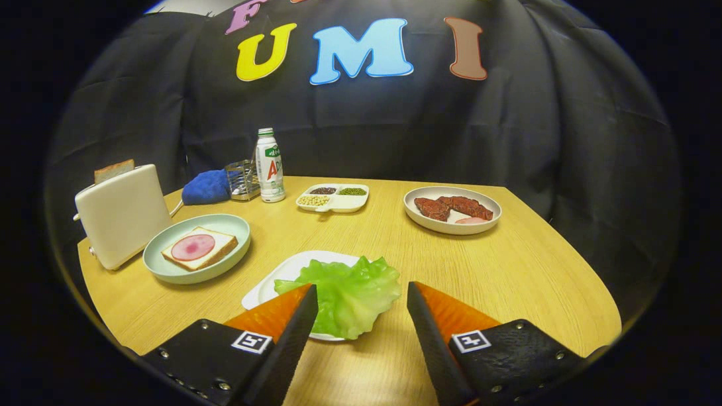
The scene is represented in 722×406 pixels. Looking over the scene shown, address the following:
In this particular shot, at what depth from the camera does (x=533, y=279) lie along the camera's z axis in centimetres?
20.6

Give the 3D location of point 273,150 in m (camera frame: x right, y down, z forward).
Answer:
(-0.203, -0.140, 0.462)

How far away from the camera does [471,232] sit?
313 mm

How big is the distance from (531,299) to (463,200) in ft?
0.926

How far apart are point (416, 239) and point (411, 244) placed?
0.74 inches

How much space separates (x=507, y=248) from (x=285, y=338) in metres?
0.336

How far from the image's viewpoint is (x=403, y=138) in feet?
2.099

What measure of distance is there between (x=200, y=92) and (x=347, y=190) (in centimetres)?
116.0

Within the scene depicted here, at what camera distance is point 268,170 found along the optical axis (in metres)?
0.467

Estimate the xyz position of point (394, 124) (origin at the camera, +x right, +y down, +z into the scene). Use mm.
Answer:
(104, -282, 637)

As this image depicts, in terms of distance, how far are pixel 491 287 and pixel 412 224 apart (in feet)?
0.623

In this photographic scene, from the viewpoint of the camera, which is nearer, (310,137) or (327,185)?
(327,185)

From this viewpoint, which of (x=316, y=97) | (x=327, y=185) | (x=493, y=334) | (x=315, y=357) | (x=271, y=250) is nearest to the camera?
(x=493, y=334)

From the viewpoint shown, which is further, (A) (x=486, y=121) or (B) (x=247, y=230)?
(A) (x=486, y=121)

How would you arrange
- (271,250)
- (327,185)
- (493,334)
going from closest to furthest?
(493,334) → (271,250) → (327,185)

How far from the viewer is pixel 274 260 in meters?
0.280

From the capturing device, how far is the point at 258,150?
453 mm

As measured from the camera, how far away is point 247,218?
414 mm

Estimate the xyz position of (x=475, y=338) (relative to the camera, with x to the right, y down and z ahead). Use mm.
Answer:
(45, 62, 61)

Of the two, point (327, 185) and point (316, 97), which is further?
point (316, 97)

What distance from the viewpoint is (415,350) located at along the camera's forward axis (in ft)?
0.467

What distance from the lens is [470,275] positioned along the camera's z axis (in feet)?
0.776

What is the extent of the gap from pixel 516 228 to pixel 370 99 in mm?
602
